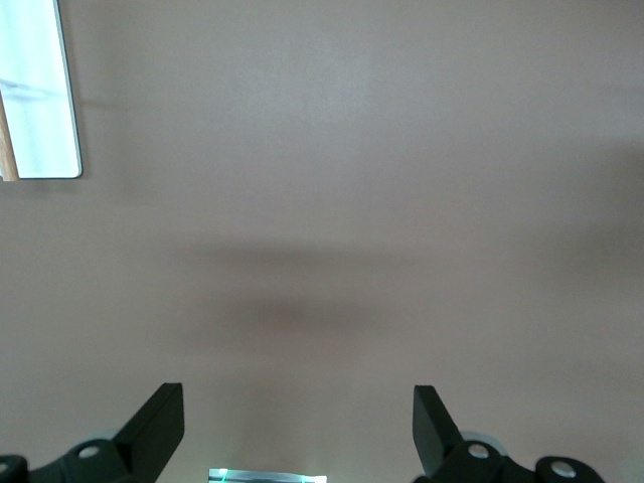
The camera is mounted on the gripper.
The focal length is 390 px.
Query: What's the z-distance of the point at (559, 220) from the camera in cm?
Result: 56.6 cm
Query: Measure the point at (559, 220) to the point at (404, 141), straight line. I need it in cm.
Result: 26.0 cm
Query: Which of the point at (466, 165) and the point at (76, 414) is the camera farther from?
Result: The point at (76, 414)
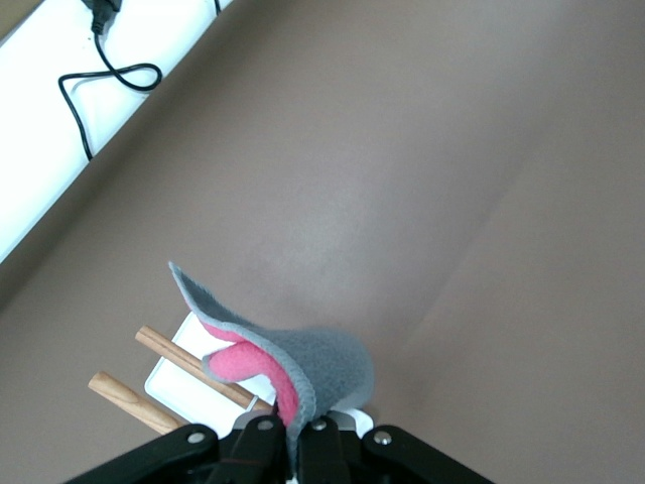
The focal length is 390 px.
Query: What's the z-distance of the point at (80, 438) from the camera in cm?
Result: 43.8 cm
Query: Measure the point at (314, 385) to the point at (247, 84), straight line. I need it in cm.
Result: 44.7 cm
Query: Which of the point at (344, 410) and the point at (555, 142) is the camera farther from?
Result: The point at (555, 142)
